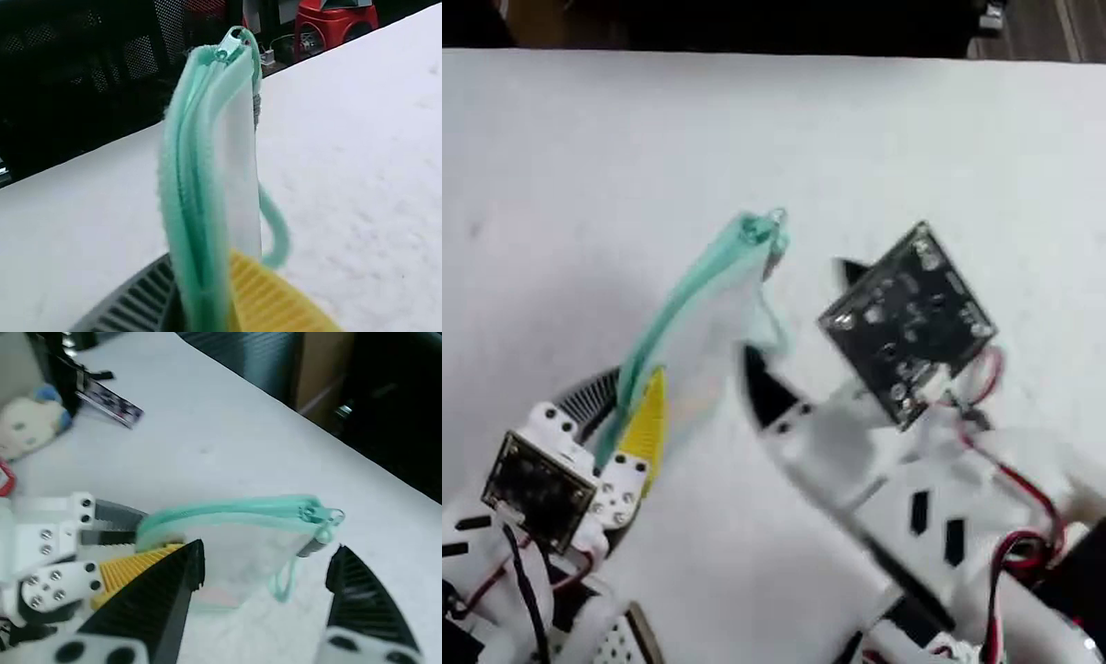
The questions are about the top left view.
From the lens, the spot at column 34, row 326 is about thirty-three centimetres away.
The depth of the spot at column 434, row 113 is forty-five centimetres.
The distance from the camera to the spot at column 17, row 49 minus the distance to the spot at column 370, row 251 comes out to twenty-one centimetres.
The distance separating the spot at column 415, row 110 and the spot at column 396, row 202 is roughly fifteen centimetres.
